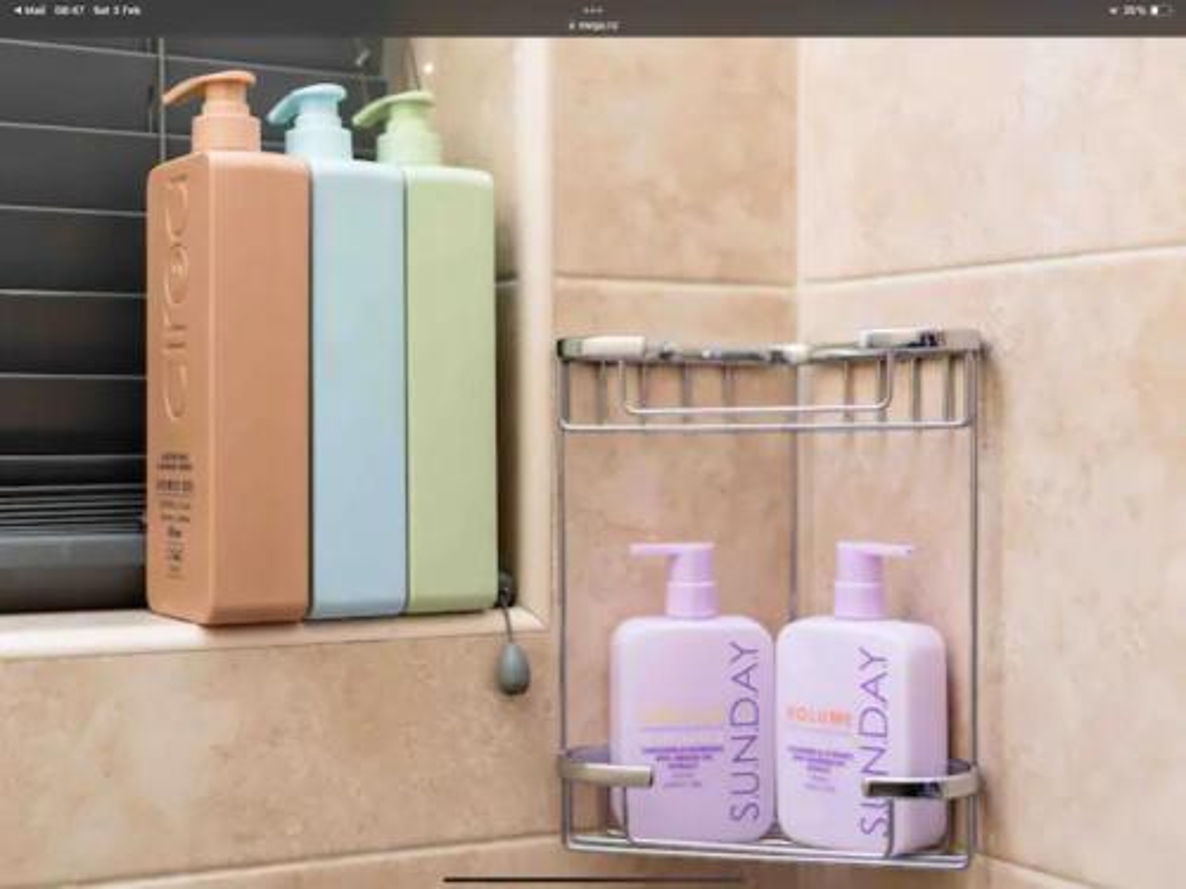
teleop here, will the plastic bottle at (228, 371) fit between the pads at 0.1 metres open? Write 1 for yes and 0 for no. 1
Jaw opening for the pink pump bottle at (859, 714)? 0.09 metres
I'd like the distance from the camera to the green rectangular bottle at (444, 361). 1.41 metres
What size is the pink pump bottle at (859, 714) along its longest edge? 0.16 metres
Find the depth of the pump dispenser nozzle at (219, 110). 1.37 metres
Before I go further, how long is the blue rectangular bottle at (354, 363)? 0.28 metres
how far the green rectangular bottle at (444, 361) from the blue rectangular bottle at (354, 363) 0.05 metres
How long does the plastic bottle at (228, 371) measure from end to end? 0.28 metres
